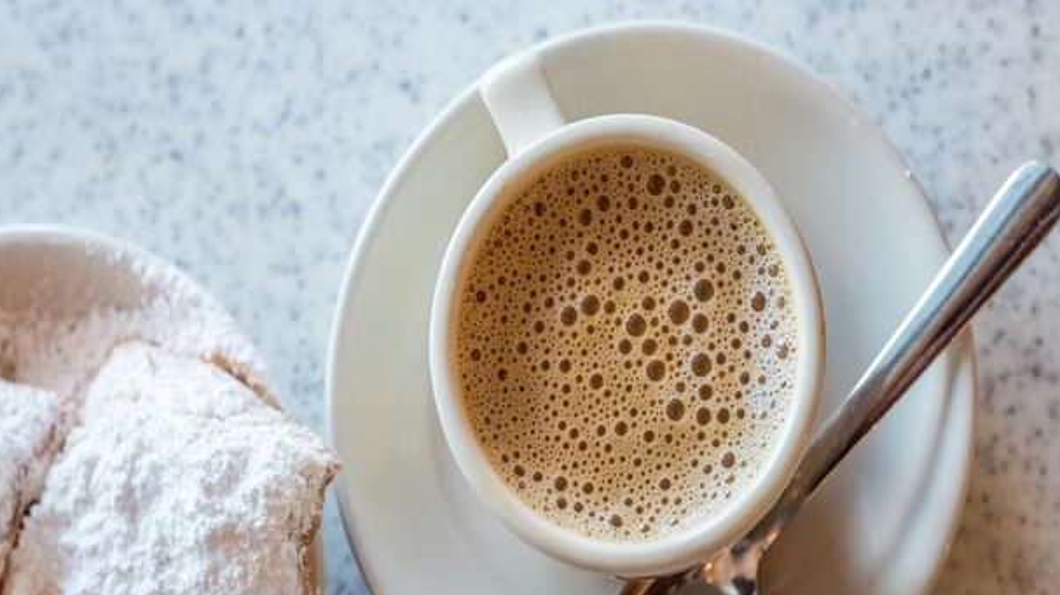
Please verify whether the lens is less than 10 inches from the white coffee cup seen at (524, 163). Return a boolean. Answer: False
Please verify whether the lens is less than 30 inches from the metal teaspoon seen at (723, 592). Return a boolean. Answer: True
Please verify whether the lens is less than 40 inches from the surface at (718, 522). Return a boolean. Answer: True
Please verify whether the lens is less than 8 inches from the cup of coffee seen at (626, 335). Return a boolean. Answer: False
